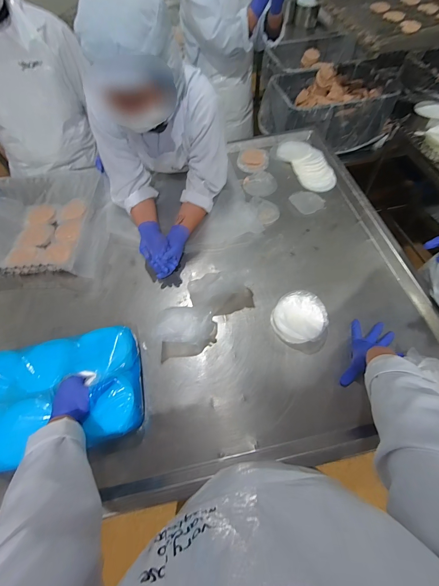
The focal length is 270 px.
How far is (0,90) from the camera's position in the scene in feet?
2.919

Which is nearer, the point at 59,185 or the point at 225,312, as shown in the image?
the point at 225,312

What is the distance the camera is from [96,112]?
2.415 ft

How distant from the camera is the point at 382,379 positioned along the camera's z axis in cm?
45.1

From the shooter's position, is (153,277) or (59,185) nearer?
(153,277)

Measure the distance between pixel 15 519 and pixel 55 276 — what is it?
0.651 metres

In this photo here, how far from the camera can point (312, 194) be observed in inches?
37.96

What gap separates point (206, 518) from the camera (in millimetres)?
244

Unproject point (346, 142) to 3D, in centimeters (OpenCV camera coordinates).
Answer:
(61.4, -73.0, 130.2)

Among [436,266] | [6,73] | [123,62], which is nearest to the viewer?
[123,62]

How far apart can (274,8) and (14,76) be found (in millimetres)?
1034

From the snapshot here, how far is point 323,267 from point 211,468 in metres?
0.592

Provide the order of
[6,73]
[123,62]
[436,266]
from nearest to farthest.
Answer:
1. [123,62]
2. [436,266]
3. [6,73]

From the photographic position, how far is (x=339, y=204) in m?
0.911

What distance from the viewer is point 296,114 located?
1186mm

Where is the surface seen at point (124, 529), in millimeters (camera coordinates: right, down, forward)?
(-161, 400, 455)

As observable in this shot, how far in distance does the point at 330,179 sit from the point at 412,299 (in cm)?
51.5

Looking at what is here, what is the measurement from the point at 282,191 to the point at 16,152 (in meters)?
1.030

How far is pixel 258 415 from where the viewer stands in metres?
0.615

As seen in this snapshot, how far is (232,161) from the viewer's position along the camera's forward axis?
3.493 feet

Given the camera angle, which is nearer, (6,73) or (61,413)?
(61,413)

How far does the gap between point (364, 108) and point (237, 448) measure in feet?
4.745

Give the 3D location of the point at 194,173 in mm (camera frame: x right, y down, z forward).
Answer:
(-82, -391, 878)
